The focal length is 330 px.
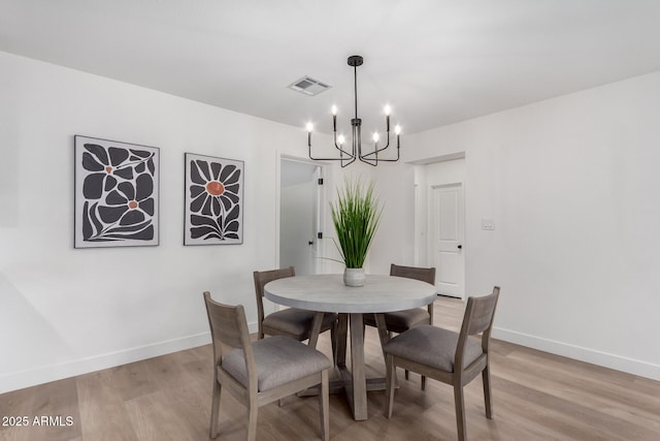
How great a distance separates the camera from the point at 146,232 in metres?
2.83

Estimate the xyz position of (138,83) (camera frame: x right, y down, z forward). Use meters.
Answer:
(-1.59, -1.14, 2.75)

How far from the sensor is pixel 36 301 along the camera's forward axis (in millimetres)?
2371

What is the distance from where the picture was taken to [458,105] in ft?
10.7

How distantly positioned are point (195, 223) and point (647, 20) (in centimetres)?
352

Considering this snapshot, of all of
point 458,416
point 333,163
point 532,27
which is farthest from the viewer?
point 333,163

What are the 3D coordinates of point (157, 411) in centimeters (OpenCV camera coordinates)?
(-106, 117, 203)

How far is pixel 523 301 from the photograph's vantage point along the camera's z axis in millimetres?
3273

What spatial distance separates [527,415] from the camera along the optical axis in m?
2.00

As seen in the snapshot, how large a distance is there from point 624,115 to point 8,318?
485 cm

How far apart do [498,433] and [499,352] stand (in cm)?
136

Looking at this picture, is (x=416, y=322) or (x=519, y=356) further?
(x=519, y=356)

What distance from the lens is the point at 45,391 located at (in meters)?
2.27

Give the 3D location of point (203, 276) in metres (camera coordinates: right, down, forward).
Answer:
(-1.22, 0.54, 3.20)

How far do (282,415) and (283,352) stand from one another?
549 mm

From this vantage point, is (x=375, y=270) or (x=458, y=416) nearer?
(x=458, y=416)

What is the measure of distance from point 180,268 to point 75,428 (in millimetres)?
1397

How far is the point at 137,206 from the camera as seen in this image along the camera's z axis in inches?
109

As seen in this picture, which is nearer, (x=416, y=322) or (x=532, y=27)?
(x=532, y=27)

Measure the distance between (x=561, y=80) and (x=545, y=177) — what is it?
34.2 inches

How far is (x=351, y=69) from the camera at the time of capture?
250cm

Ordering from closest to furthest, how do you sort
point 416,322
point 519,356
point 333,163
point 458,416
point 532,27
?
point 458,416, point 532,27, point 416,322, point 519,356, point 333,163

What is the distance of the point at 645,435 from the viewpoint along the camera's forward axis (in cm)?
183
